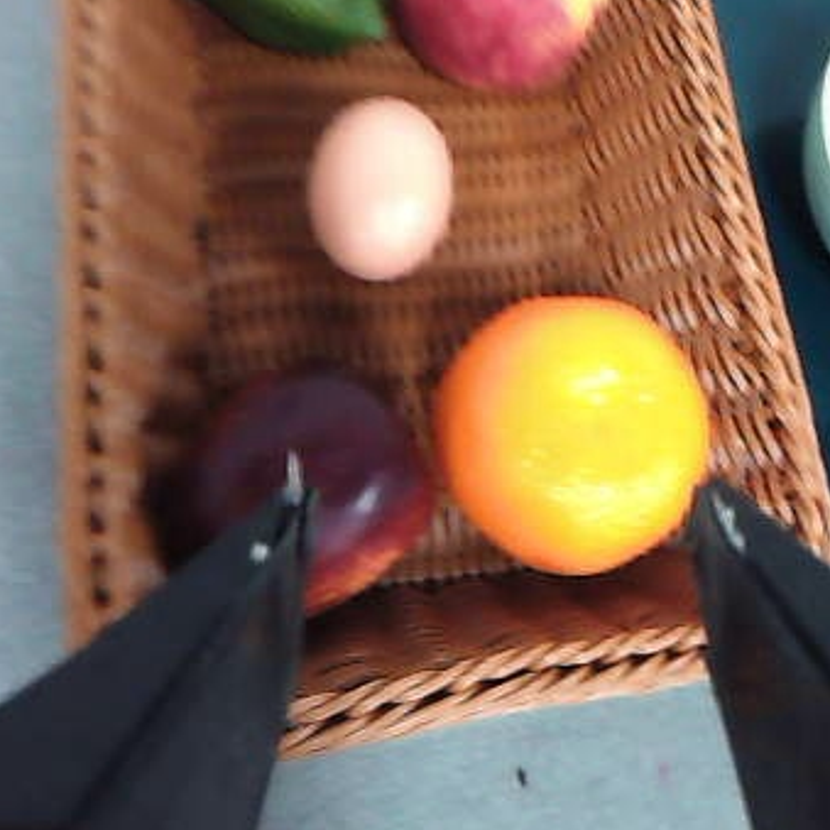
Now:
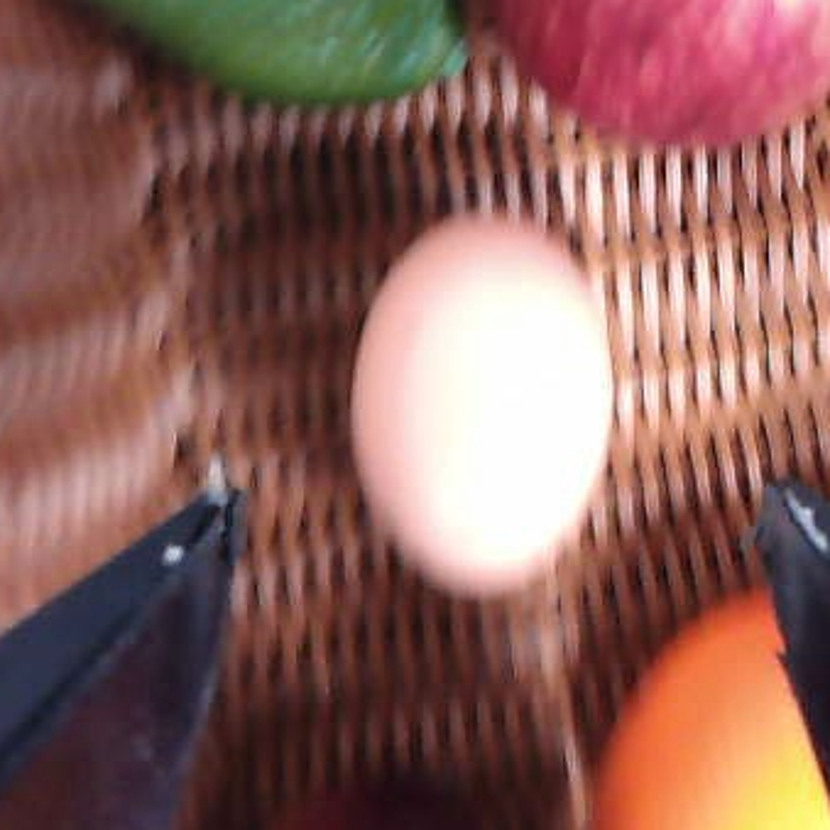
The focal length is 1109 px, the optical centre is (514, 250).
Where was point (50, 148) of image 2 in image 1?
[158, 46]
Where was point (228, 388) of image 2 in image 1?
[229, 206]
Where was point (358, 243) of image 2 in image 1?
[312, 140]
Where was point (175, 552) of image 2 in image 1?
on the gripper
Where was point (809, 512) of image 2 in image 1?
on the gripper
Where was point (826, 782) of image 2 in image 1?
on the gripper
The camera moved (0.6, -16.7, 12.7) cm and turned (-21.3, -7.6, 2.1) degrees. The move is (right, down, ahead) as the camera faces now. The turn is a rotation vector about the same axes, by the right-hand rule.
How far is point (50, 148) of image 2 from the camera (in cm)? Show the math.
Same point in image 1: (158, 46)
Lens distortion: small
Without the rotation = (158, 46) rotated by (21.3, 7.6, -2.1) degrees = (260, -405)
Parallax in y = -405 - 148 = -553 px
Pixels from centre = -405 - 250 = -655 px
Depth = (focal length * move down - pixels from centre * move ahead) / parallax = (1109 * (-16.7) - (-655) * 12.7) / (-553) = (-18520.3 - (-8318.5)) / (-553) = -10201.8 / (-553) = 18.4 cm
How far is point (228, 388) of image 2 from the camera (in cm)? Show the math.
Same point in image 1: (229, 206)
Lens distortion: small
Without the rotation = (229, 206) rotated by (21.3, 7.6, -2.1) degrees = (356, -218)
Parallax in y = -218 - 388 = -606 px
Pixels from centre = -218 - 250 = -468 px
Depth = (focal length * move down - pixels from centre * move ahead) / parallax = (1109 * (-16.7) - (-468) * 12.7) / (-606) = (-18520.3 - (-5943.6)) / (-606) = -12576.7 / (-606) = 20.8 cm
